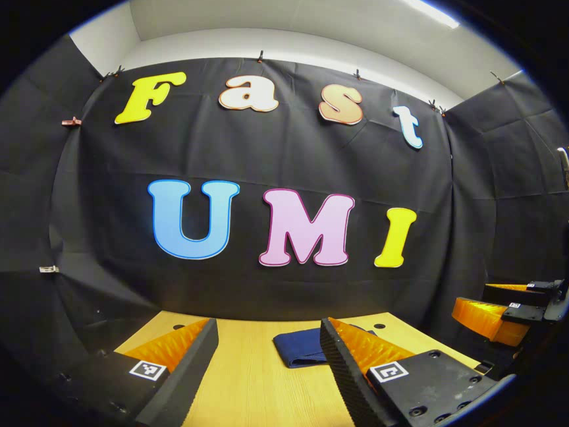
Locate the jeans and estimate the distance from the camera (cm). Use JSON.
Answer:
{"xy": [299, 347], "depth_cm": 58.2}

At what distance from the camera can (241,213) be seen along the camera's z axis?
742 millimetres

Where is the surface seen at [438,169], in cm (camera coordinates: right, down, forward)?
(88.0, -30.1, 94.6)

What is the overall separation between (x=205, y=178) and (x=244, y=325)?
694 mm

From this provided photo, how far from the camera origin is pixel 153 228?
26.87 inches

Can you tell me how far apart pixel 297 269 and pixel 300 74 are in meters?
1.018

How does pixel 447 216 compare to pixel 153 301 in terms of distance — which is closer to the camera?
pixel 153 301

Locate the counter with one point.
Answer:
[253, 400]

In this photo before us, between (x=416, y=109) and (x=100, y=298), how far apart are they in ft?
6.552

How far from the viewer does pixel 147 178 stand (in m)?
0.680

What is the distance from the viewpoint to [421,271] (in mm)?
913

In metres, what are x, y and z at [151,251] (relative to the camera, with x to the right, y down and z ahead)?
(-0.511, 0.160, 0.685)

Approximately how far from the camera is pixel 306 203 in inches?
30.82

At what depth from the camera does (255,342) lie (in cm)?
62.1

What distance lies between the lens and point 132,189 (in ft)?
2.182

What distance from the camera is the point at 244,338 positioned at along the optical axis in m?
0.645

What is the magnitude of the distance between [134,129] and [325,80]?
935 millimetres
